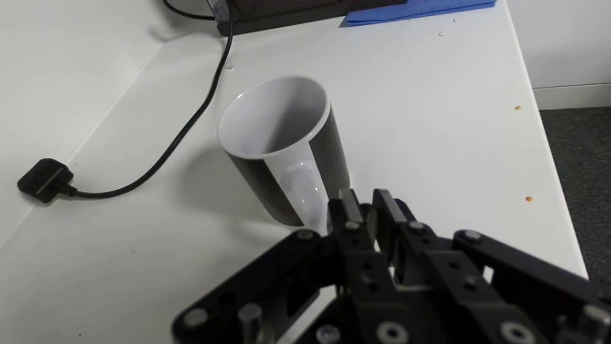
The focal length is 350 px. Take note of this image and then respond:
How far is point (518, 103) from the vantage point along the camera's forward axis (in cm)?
32.4

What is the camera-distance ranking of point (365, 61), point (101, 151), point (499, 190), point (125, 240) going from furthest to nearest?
point (101, 151) → point (365, 61) → point (125, 240) → point (499, 190)

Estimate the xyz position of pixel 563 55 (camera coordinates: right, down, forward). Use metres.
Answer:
(0.833, -0.379, 1.114)

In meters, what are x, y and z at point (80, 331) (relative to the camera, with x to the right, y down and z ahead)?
(-0.196, 0.138, 0.300)

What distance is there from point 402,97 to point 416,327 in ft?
1.079

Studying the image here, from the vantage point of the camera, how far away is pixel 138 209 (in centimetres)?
37.8

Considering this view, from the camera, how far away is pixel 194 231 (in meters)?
0.334

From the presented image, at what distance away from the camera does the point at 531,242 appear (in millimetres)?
244

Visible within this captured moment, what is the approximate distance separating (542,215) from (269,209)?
21.1 centimetres

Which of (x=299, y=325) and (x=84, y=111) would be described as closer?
(x=299, y=325)

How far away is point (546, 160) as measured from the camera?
280mm

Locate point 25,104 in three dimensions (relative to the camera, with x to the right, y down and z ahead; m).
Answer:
(-0.357, -0.087, 0.439)

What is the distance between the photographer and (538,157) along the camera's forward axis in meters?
0.284

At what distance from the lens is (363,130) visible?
35.8 centimetres

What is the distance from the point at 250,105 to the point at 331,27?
29.1 cm

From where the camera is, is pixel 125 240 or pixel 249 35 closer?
pixel 125 240

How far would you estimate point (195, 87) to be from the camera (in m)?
0.520

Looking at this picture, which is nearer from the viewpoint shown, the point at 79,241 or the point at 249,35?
the point at 79,241

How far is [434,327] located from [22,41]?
0.567m

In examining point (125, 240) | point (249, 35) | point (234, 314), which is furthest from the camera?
point (249, 35)

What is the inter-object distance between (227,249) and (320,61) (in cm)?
28.2

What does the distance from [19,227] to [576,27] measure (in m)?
1.402

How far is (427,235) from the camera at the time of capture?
124 millimetres
